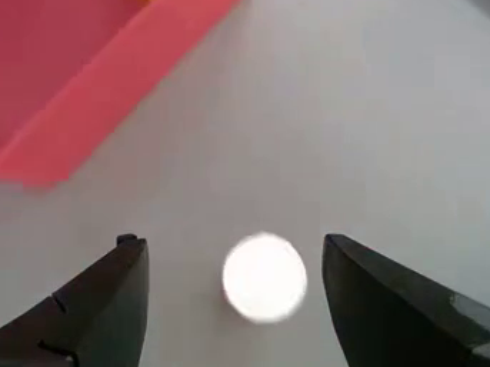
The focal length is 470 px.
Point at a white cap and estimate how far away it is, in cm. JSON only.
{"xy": [265, 277], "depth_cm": 14.5}
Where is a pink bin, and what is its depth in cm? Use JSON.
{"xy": [20, 56], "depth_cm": 22.9}
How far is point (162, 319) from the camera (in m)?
0.195
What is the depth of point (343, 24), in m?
0.231
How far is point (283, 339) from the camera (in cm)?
19.2
